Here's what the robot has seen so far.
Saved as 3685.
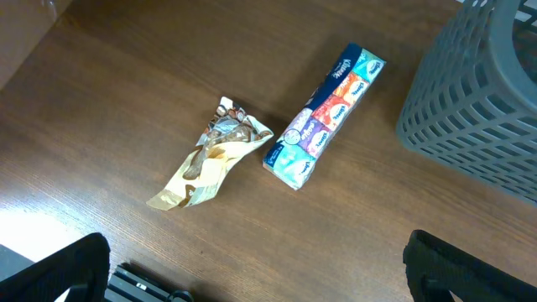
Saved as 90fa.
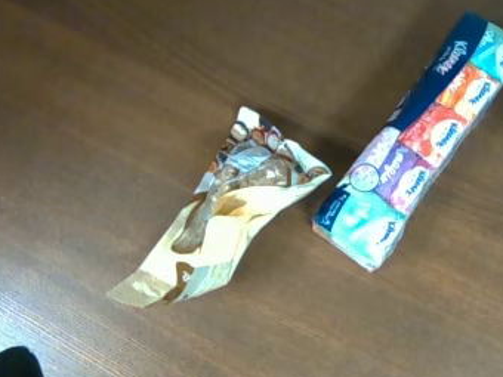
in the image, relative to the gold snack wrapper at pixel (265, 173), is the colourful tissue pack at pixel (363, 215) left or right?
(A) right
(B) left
A
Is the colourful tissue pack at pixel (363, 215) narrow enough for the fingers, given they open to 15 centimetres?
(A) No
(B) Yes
B
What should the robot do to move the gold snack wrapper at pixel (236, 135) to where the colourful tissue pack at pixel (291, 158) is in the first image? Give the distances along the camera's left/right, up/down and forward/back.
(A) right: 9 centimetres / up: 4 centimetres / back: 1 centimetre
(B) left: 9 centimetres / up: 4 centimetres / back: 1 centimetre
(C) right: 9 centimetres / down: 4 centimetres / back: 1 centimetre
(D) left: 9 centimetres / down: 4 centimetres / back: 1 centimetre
C
